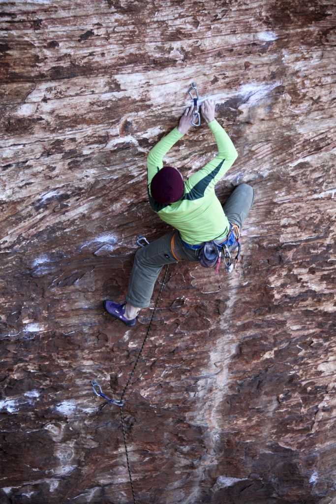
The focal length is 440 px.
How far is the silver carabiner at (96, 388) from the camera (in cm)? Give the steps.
Edge pixels: (92, 380), (100, 396)
Actual span ≈ 25.4 cm
Apparent span = √((100 − 92)² + (396 − 380)²) = 18 px
Depth = focal length × actual span / apparent span = 440 × 25.4 / 18 = 620.9 cm
